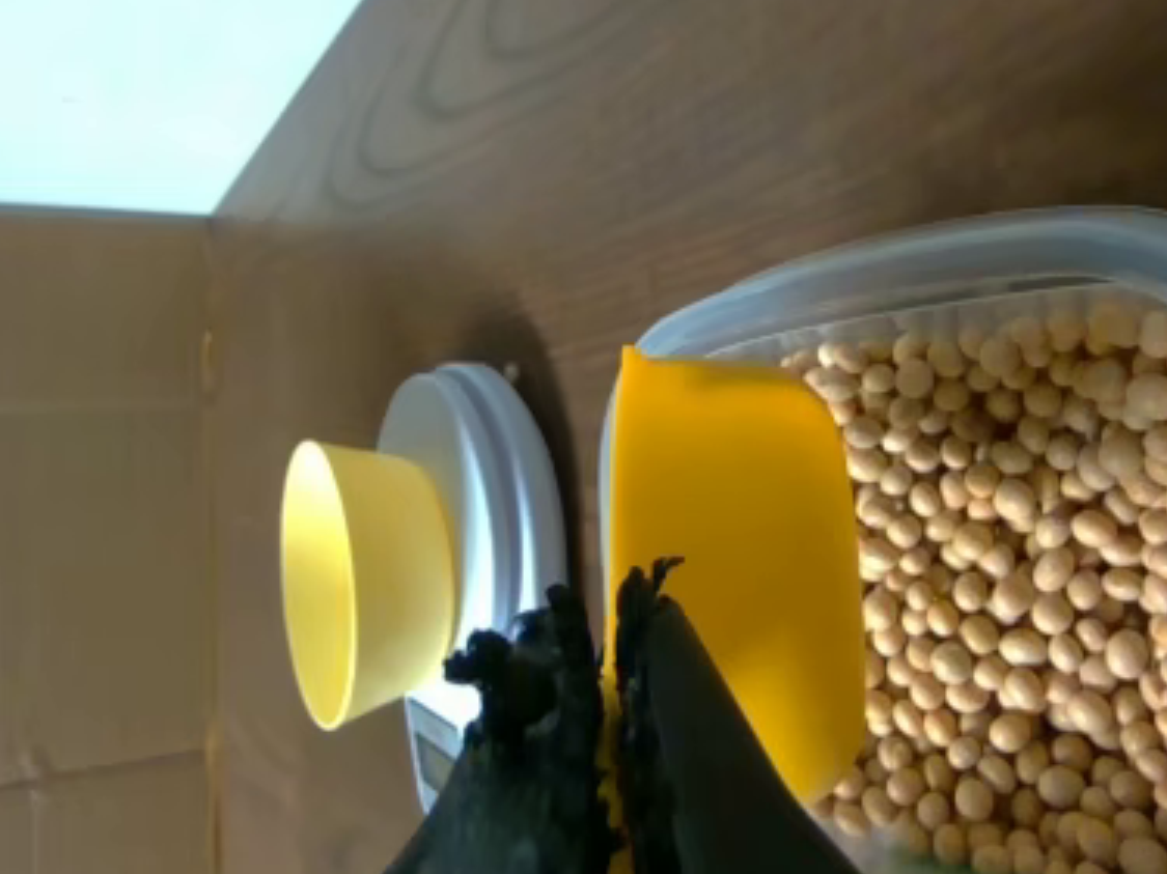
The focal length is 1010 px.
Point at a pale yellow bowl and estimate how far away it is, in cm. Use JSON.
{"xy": [368, 545], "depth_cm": 38.4}
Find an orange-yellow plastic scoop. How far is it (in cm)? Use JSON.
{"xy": [732, 499], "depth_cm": 12.4}
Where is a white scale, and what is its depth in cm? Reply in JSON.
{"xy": [455, 427], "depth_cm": 41.0}
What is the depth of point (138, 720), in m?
1.087
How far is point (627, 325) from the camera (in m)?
0.369
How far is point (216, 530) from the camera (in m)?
1.118
